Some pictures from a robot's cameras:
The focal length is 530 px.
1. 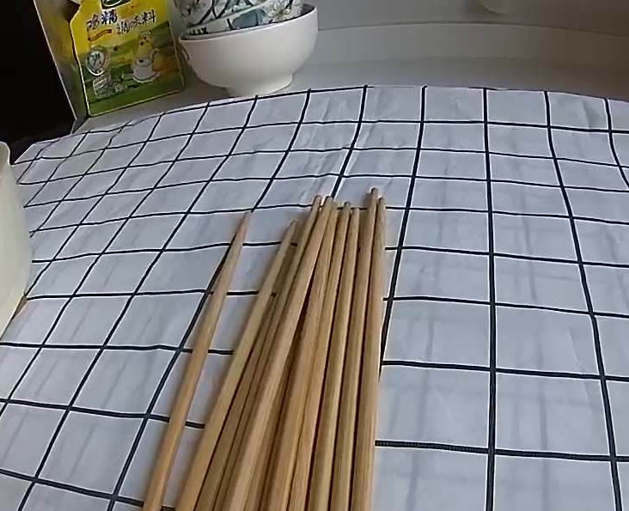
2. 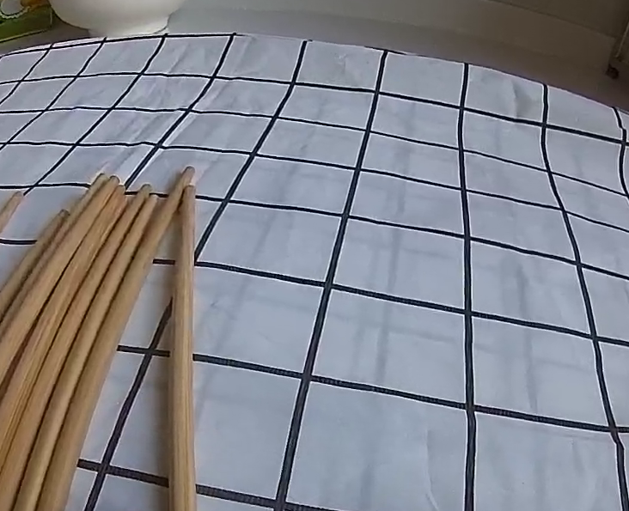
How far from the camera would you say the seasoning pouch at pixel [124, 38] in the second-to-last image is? Seen from the camera, the seasoning pouch at pixel [124, 38] in the second-to-last image lies at a depth of 0.559 metres.
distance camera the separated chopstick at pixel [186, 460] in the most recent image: Relative to the camera, the separated chopstick at pixel [186, 460] in the most recent image sits at a depth of 0.120 metres.
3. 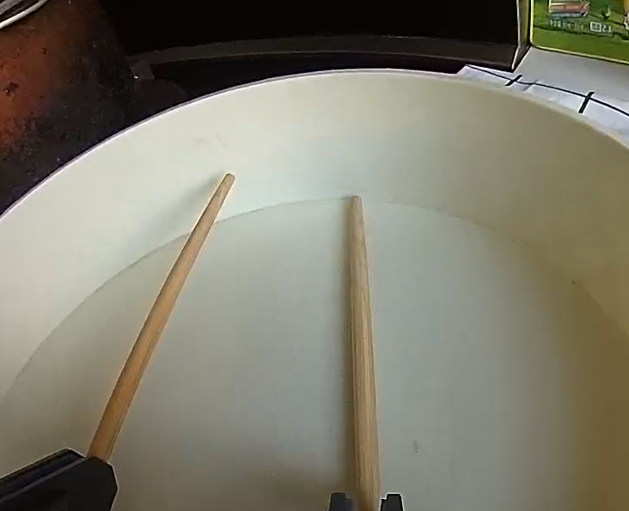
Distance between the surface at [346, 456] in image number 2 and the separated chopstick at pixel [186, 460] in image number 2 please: From the surface at [346, 456] in image number 2 to the separated chopstick at pixel [186, 460] in image number 2 it is 0.041 metres.
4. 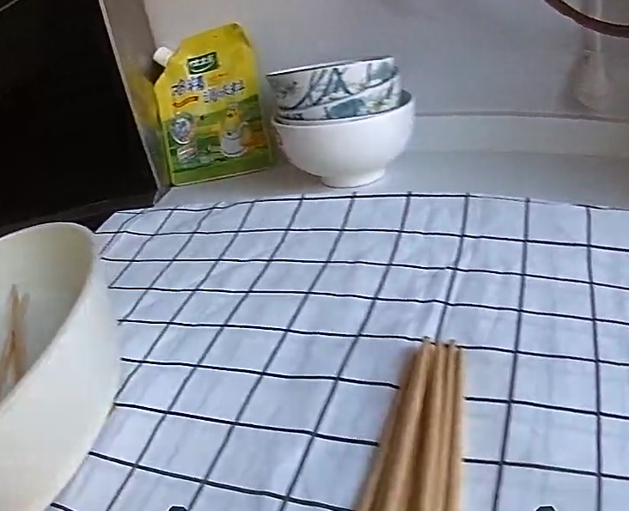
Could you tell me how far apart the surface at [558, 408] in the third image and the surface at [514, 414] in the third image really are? A straight line from the surface at [558, 408] in the third image to the surface at [514, 414] in the third image would be 0.013 metres long.
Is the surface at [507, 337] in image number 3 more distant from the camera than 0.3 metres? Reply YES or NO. NO
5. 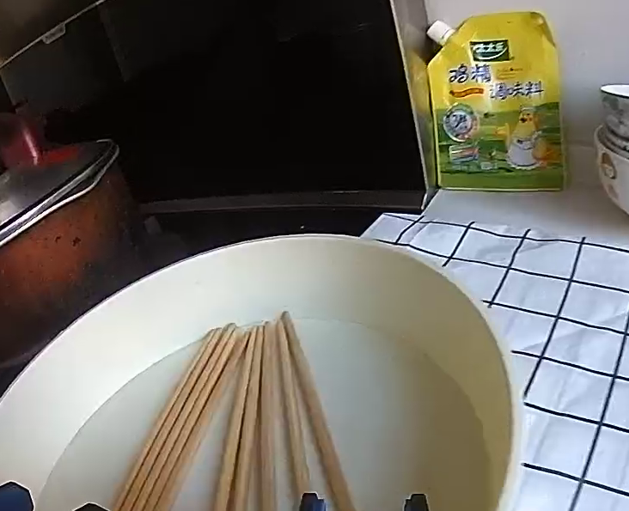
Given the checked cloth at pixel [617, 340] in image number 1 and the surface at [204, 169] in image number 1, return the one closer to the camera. Checking the checked cloth at pixel [617, 340] in image number 1 against the surface at [204, 169] in image number 1, the one with less depth is the checked cloth at pixel [617, 340] in image number 1.
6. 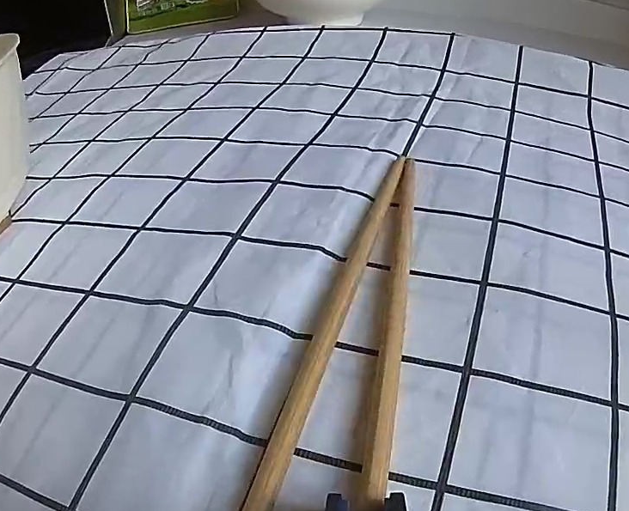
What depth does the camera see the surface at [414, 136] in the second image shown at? The surface at [414, 136] in the second image shown sits 0.263 metres from the camera.
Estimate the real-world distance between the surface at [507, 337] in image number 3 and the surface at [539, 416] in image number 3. The surface at [539, 416] in image number 3 lies at a distance from the surface at [507, 337] in image number 3 of about 0.029 metres.
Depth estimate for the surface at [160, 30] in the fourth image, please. Measured from the camera, the surface at [160, 30] in the fourth image is 0.570 metres away.
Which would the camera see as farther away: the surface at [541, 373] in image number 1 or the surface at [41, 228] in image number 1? Between the surface at [541, 373] in image number 1 and the surface at [41, 228] in image number 1, the one lying at greater depth is the surface at [41, 228] in image number 1.
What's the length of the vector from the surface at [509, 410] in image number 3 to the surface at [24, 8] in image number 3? Between the surface at [509, 410] in image number 3 and the surface at [24, 8] in image number 3, the distance is 0.240 metres.
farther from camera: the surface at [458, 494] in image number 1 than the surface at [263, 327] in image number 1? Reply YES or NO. NO
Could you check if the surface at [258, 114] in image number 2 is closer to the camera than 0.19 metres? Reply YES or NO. NO
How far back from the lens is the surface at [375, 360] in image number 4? The distance from the camera to the surface at [375, 360] in image number 4 is 0.289 metres.
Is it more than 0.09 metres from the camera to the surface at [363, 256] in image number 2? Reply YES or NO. YES
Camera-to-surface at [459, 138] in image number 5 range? The surface at [459, 138] in image number 5 is at a depth of 0.493 metres.
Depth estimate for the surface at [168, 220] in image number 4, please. The range from the camera to the surface at [168, 220] in image number 4 is 0.505 metres.
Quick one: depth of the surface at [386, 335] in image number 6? In camera coordinates, the surface at [386, 335] in image number 6 has a depth of 0.158 metres.
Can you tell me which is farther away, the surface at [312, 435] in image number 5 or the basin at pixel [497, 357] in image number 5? For the surface at [312, 435] in image number 5 versus the basin at pixel [497, 357] in image number 5, the deeper object is the surface at [312, 435] in image number 5.
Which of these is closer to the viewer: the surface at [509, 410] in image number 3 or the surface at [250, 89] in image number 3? In the comparison between the surface at [509, 410] in image number 3 and the surface at [250, 89] in image number 3, the closer to the camera is the surface at [509, 410] in image number 3.
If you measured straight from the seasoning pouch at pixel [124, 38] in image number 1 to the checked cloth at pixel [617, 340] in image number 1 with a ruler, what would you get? A straight line from the seasoning pouch at pixel [124, 38] in image number 1 to the checked cloth at pixel [617, 340] in image number 1 would be 0.584 metres long.
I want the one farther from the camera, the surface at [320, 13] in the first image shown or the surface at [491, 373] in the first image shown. Comparing the surface at [491, 373] in the first image shown and the surface at [320, 13] in the first image shown, the more distant object is the surface at [320, 13] in the first image shown.
